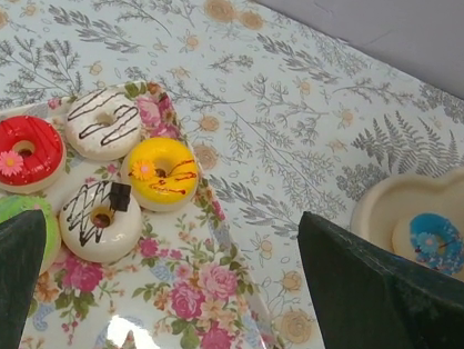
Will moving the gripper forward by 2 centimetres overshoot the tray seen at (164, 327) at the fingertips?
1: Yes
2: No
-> 2
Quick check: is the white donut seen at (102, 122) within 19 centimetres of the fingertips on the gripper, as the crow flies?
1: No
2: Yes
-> 1
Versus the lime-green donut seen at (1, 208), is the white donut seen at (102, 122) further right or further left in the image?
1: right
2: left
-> 1
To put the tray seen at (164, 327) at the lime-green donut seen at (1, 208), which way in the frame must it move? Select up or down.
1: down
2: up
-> 2
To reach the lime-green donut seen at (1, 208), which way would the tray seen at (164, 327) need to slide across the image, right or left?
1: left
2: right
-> 1
